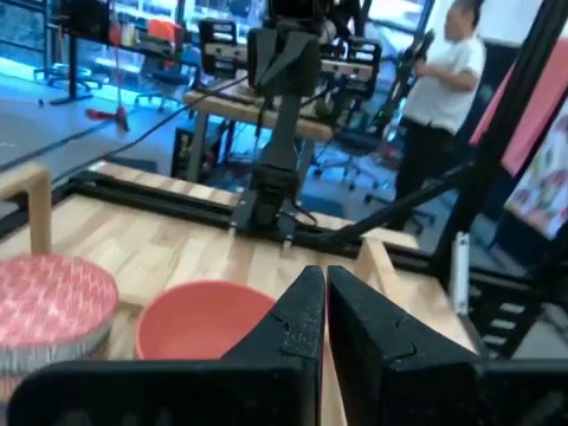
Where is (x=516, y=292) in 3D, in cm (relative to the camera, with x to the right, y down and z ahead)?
(48.4, 16.6, 78.3)

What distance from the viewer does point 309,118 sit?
7.080ft

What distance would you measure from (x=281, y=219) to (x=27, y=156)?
2885 millimetres

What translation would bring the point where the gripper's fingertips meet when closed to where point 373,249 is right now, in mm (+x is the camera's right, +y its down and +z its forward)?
(89, 21, 321)

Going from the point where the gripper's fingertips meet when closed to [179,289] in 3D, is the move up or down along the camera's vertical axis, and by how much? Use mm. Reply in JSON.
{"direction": "down", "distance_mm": 54}

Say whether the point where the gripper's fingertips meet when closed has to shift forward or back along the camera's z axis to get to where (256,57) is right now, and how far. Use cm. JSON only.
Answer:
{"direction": "forward", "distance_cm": 25.6}

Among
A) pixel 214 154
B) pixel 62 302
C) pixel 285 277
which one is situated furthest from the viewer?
pixel 214 154

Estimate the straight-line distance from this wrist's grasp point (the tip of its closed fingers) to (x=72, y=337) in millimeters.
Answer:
264

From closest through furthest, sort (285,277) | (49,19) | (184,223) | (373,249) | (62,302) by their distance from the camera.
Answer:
(62,302) → (373,249) → (285,277) → (184,223) → (49,19)

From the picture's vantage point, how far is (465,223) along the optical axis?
73.2 cm

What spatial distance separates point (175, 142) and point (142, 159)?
70.4 centimetres

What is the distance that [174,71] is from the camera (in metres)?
4.570

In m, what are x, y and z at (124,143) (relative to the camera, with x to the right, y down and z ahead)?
(-1.515, -0.659, 3.669)

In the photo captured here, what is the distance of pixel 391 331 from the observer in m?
0.066

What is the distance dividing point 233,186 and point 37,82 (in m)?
3.485

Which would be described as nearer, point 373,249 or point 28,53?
point 373,249

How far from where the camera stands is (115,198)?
0.752 m

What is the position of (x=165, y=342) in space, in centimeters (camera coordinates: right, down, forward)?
(-10.8, 11.8, 34.9)

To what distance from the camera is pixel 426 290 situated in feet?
2.394

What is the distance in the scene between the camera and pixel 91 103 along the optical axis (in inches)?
175.09

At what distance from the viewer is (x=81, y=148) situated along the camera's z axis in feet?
10.765

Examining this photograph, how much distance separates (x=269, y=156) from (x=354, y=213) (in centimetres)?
283.8

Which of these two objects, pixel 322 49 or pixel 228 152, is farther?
pixel 228 152

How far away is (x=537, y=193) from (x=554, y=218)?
0.297m

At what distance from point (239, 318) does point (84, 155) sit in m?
3.248

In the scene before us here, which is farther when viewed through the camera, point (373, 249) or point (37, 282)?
point (373, 249)

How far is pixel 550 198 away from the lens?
3.053m
